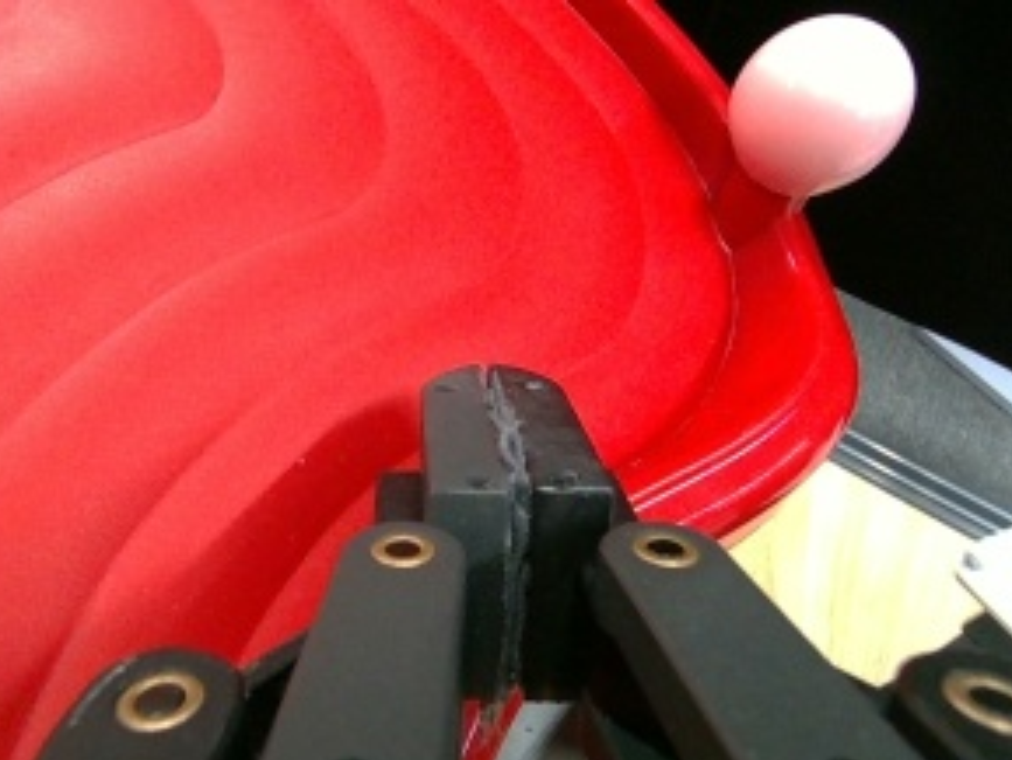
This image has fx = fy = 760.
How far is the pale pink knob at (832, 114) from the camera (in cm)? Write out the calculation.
Real size ≈ 3.0 cm
Edges: (763, 45), (877, 159)
Apparent size = sqrt((877 - 763)^2 + (159 - 45)^2) = 161 px
Depth = focal length * real size / apparent size = 760 * 3.0 / 161 = 14.2 cm
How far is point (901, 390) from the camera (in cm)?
143.4
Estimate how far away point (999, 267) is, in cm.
113.5
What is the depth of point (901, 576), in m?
0.478
